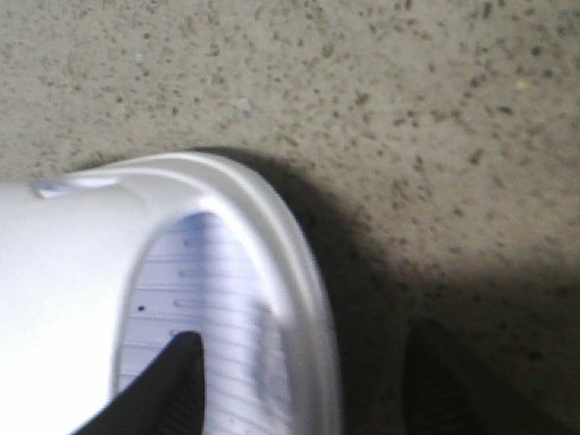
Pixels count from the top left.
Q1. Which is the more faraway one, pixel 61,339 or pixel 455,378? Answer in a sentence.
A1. Comparing pixel 61,339 with pixel 455,378, the object at greater depth is pixel 61,339.

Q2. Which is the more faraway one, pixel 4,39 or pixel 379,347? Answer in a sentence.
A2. Comparing pixel 4,39 with pixel 379,347, the object at greater depth is pixel 4,39.

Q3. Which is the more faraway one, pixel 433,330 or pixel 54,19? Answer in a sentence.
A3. Comparing pixel 433,330 with pixel 54,19, the object at greater depth is pixel 54,19.

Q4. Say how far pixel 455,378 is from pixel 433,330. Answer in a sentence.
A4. The real-world distance between pixel 455,378 and pixel 433,330 is approximately 20 mm.

